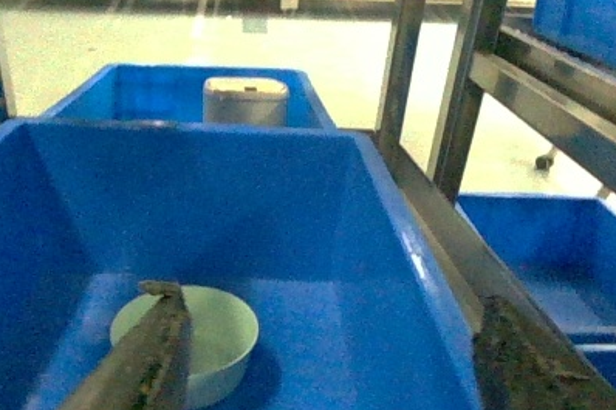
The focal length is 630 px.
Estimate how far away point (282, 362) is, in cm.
53.8
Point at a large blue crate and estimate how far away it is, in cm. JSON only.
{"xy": [119, 93], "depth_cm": 99.5}
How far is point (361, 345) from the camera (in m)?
0.502
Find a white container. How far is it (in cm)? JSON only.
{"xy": [254, 101], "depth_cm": 90.4}
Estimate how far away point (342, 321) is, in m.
0.585
